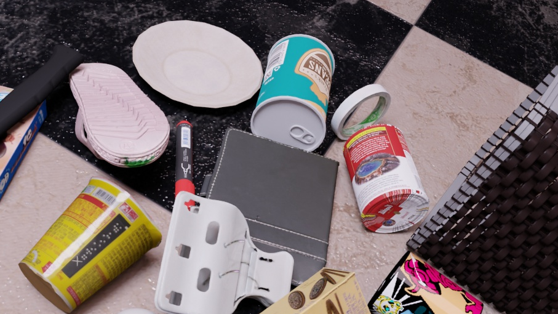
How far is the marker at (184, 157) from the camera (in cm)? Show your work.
Edges: (184, 120), (184, 191)
Actual size across the line of sight ~ 8.9 cm
Size in pixels = 191 - 120 = 71 px
Focal length ~ 560 px
Depth = focal length * actual size / size in pixels = 560 * 8.9 / 71 = 70.2 cm
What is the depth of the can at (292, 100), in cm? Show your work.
Edges: (313, 36), (283, 143)
Actual size across the line of sight ~ 15.5 cm
Size in pixels = sqrt((313 - 283)**2 + (143 - 36)**2) = 111 px
Depth = focal length * actual size / size in pixels = 560 * 15.5 / 111 = 78.2 cm
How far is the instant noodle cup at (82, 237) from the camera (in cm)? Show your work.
Edges: (42, 294), (135, 201)
Actual size across the line of sight ~ 13.3 cm
Size in pixels = sqrt((135 - 42)**2 + (294 - 201)**2) = 132 px
Depth = focal length * actual size / size in pixels = 560 * 13.3 / 132 = 56.4 cm
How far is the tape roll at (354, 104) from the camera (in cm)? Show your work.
Edges: (331, 127), (388, 93)
Actual size across the line of sight ~ 9.5 cm
Size in pixels = sqrt((388 - 331)**2 + (127 - 93)**2) = 66 px
Depth = focal length * actual size / size in pixels = 560 * 9.5 / 66 = 80.6 cm
